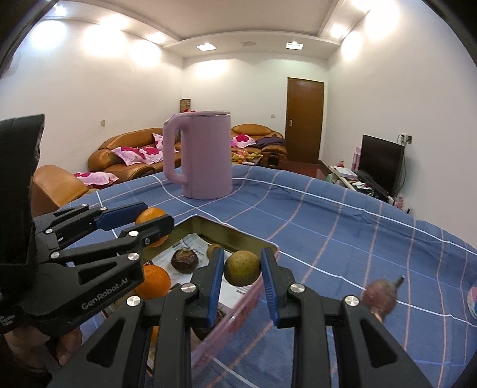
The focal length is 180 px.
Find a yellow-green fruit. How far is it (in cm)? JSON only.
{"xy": [242, 266], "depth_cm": 11.3}
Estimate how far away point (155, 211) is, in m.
0.162
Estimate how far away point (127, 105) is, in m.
2.355
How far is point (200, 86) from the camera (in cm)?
379.1
